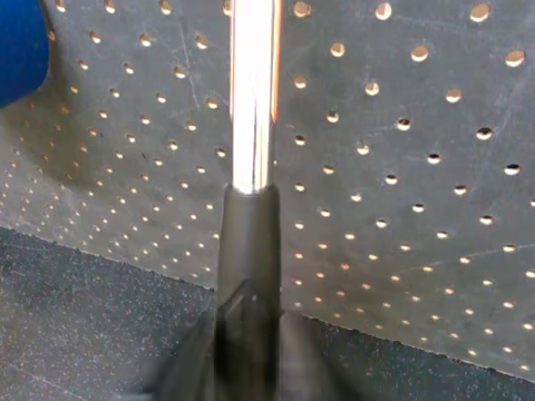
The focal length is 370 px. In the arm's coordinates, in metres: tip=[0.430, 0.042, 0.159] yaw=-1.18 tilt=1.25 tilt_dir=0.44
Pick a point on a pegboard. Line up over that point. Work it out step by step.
Pegboard: at (441, 140)
Going straight down, the gripper lands at: (248, 315)
Offset right in the picture ~ 0.073 m
Offset up in the picture ~ 0.069 m
Picture right, in the arm's axes = (cos(yaw), sin(yaw)) = (cos(-1.18), sin(-1.18)) = (0.381, -0.925)
Picture up, in the arm's axes = (-sin(yaw), cos(yaw)) = (0.925, 0.381)
Move = offset right * picture right + offset up * picture up = 0.073 * (0.381, -0.925) + 0.069 * (0.925, 0.381) = (0.092, -0.041) m
Goal = tip + move = (0.430, 0.042) + (0.092, -0.041) = (0.522, 0.001) m
Distance to move = sqrt(0.092**2 + (-0.041)**2) = 0.101 m
Already lined up (within 0.02 m)? 0.101 >= 0.02, so no
